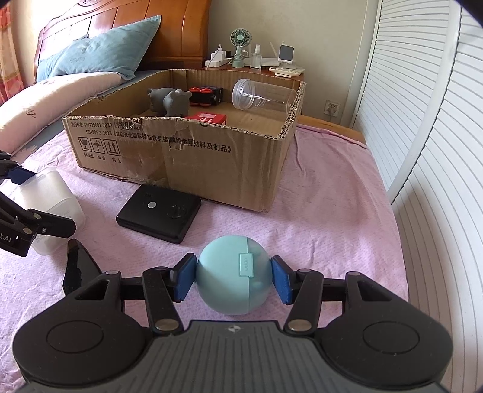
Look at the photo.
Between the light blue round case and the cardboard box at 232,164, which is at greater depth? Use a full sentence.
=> Comparing the light blue round case with the cardboard box at 232,164, the object at greater depth is the cardboard box.
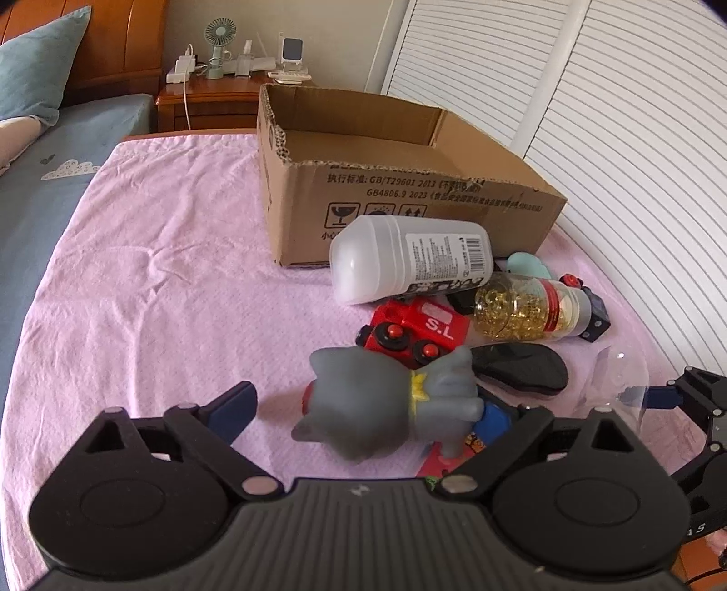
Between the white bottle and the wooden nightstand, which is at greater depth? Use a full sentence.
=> Comparing the white bottle with the wooden nightstand, the object at greater depth is the wooden nightstand.
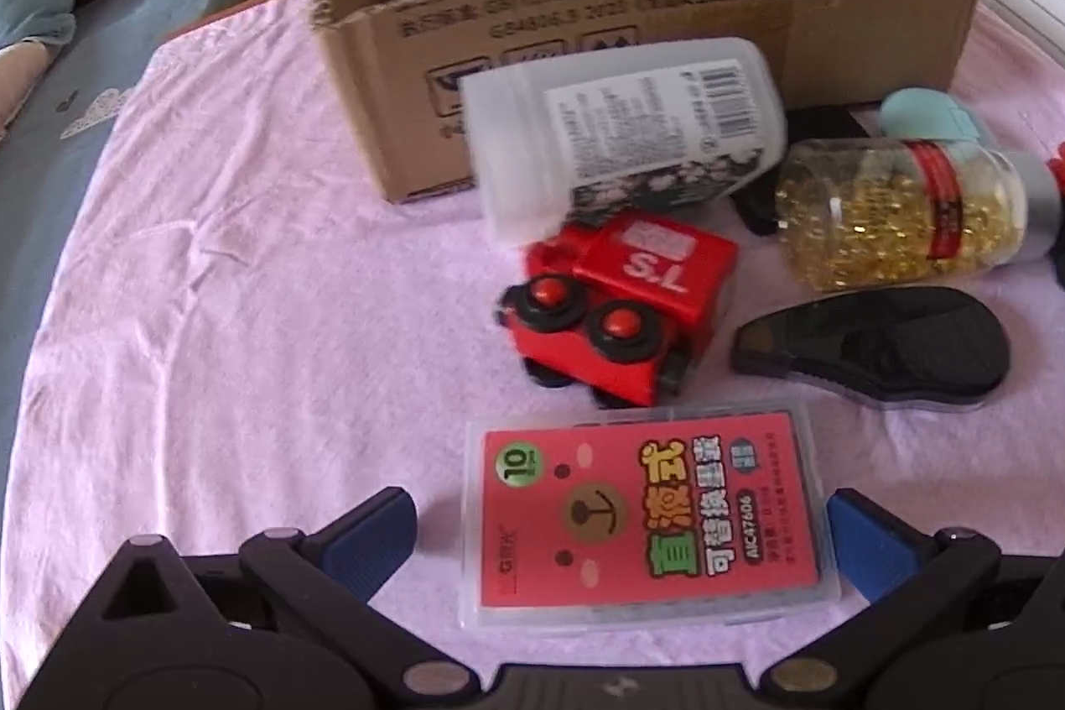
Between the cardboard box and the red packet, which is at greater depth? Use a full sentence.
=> Comparing the cardboard box with the red packet, the object at greater depth is the cardboard box.
